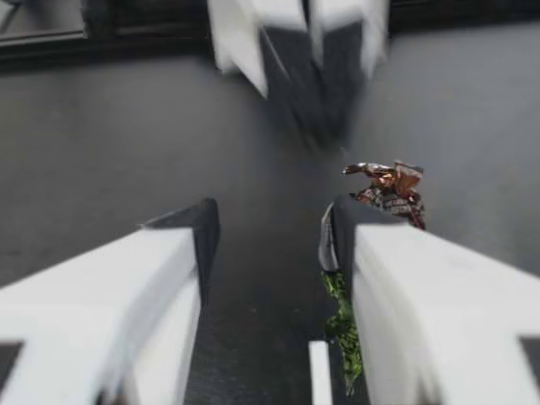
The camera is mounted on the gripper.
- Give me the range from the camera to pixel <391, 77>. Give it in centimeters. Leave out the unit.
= 53.8
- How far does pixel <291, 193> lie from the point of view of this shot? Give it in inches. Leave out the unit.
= 17.6
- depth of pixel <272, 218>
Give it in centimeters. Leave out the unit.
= 43.2
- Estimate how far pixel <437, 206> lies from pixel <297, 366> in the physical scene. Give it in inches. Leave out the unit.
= 6.1
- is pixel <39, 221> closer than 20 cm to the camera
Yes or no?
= no
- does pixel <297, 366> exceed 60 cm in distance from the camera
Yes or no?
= no
